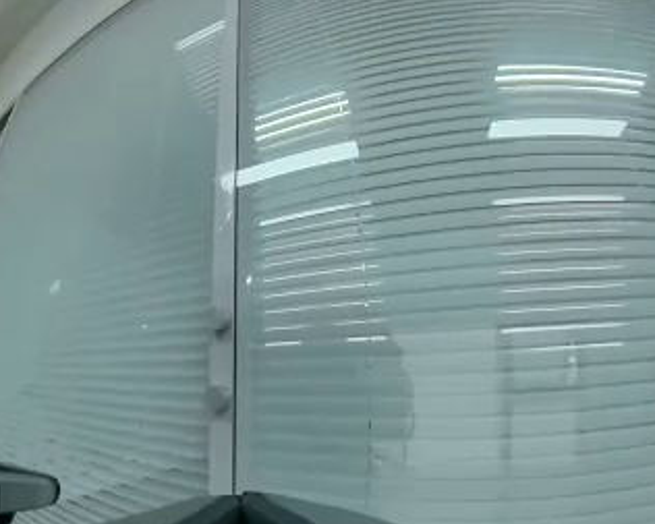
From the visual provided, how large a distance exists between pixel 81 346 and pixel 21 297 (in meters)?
0.30

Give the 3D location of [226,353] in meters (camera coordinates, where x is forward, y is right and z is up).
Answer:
(0.355, -0.121, -0.109)

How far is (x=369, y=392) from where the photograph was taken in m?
0.32

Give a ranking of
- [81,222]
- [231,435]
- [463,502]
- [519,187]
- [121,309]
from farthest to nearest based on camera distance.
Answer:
[81,222] → [121,309] → [519,187] → [231,435] → [463,502]

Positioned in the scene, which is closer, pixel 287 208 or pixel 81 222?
pixel 287 208

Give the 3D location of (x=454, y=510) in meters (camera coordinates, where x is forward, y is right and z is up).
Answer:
(0.261, 0.149, -0.244)

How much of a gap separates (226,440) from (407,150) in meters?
0.42

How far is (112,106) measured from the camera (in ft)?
2.06

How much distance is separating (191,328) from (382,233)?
27.2 cm

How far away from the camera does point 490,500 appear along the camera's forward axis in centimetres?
25.8

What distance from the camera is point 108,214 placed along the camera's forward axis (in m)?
0.50

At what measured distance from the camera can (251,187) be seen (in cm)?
44.4

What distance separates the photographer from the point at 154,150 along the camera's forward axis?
1.718 feet

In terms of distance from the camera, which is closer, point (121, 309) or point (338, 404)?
point (338, 404)

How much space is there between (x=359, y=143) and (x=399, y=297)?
21.3cm

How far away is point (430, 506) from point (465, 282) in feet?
0.79

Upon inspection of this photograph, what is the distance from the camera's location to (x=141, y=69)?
2.131ft

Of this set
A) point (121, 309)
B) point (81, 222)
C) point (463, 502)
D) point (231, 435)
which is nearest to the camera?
point (463, 502)

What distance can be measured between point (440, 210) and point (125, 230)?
48.1 cm

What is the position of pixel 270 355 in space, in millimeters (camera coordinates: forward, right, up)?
(355, -66, -110)

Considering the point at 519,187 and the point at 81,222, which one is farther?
the point at 81,222

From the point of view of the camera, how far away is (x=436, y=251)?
0.36 meters

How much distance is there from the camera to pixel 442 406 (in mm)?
303
